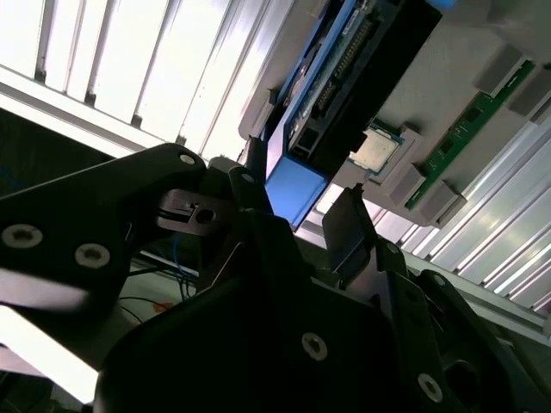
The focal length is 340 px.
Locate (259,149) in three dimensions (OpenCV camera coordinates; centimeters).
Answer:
(-0.6, -2.3, 14.4)

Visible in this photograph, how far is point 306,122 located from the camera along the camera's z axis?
12.9 cm

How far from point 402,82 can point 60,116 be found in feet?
0.924

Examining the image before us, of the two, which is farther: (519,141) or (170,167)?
(519,141)

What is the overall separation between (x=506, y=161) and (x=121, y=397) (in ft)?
1.134

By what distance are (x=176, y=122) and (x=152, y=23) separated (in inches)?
2.96

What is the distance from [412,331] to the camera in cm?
7.9

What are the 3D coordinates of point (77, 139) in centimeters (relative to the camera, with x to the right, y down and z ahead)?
(-17.2, -5.7, 29.5)

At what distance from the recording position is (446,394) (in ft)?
0.219

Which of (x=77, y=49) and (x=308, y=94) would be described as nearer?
(x=308, y=94)

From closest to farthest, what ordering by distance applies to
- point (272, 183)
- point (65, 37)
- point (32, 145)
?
point (272, 183) → point (65, 37) → point (32, 145)

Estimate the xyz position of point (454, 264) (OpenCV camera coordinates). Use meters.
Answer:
(0.192, 0.064, 0.362)

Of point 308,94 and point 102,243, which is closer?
point 102,243

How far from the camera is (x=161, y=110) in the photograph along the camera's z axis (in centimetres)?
28.3

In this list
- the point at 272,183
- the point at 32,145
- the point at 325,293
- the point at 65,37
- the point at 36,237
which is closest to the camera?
the point at 36,237

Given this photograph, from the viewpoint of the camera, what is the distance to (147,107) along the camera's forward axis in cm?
28.1

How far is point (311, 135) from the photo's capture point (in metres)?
0.132

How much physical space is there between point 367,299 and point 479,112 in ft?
0.733

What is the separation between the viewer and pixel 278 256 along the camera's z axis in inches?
3.19

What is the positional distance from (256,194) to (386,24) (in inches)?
2.77

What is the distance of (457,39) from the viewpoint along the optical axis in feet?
0.808

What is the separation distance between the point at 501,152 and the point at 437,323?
256 millimetres

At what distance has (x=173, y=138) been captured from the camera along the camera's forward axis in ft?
0.968
